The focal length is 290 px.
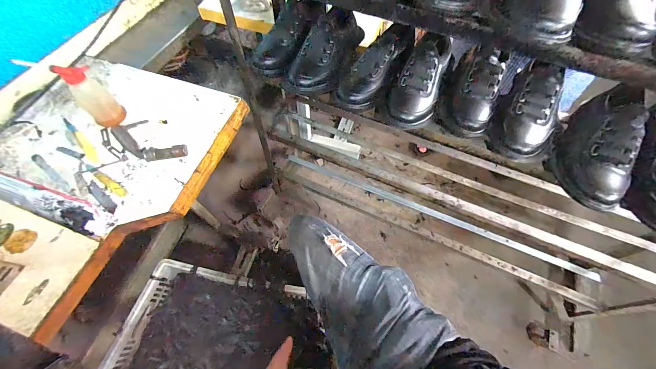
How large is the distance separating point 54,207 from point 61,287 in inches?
5.27

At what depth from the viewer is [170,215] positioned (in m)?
0.53

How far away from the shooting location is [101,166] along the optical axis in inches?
21.66

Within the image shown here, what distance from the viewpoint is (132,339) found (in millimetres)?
819

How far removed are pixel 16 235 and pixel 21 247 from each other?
2.0cm

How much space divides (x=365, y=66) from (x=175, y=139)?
43.1 centimetres

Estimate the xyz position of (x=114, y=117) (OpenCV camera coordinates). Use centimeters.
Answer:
(-43.7, -13.7, 58.6)

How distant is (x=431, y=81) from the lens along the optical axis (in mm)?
608

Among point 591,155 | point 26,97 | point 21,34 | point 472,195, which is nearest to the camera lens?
point 591,155

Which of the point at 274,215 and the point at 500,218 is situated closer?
the point at 500,218

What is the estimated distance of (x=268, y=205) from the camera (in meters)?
1.22

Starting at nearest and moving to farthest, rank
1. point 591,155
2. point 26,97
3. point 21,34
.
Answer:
point 591,155, point 26,97, point 21,34

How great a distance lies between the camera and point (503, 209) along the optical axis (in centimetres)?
134.4

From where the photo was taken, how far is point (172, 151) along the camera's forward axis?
552mm

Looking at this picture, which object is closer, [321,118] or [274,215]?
[274,215]

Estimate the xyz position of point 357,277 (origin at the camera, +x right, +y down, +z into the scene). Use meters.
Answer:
(0.060, 0.190, 0.586)

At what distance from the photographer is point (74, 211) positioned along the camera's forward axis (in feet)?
1.52

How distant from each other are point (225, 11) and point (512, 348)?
4.536ft

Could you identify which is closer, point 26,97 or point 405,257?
point 26,97

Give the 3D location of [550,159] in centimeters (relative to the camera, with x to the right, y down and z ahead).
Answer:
(44.0, -4.9, 56.6)

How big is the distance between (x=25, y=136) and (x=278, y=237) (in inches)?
32.44

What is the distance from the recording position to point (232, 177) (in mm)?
1389

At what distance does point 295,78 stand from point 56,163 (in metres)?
0.51
